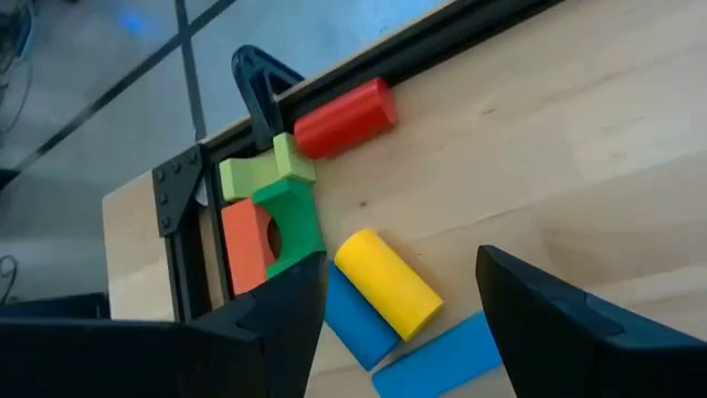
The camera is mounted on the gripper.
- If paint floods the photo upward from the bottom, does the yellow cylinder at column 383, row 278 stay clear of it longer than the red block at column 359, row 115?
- No
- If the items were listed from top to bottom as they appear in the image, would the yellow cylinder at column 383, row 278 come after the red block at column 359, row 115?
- Yes
